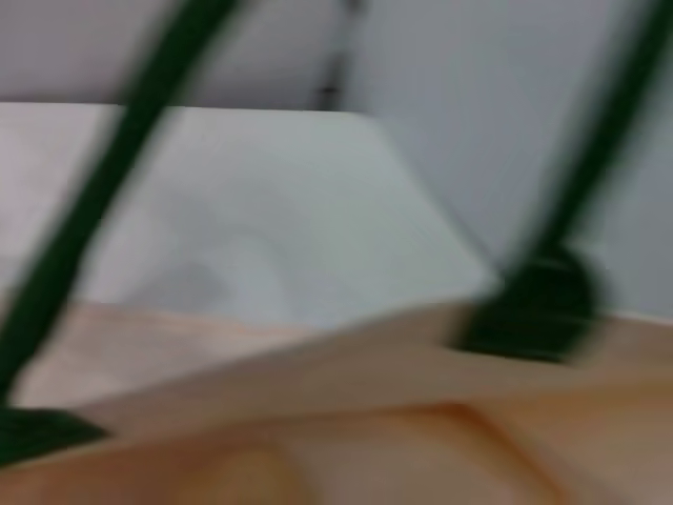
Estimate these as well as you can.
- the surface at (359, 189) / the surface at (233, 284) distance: 6.9 in
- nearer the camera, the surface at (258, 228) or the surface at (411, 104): The surface at (258, 228)
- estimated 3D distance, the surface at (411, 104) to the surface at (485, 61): 4.2 in
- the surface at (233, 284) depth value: 16.7 in
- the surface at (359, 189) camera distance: 21.8 in
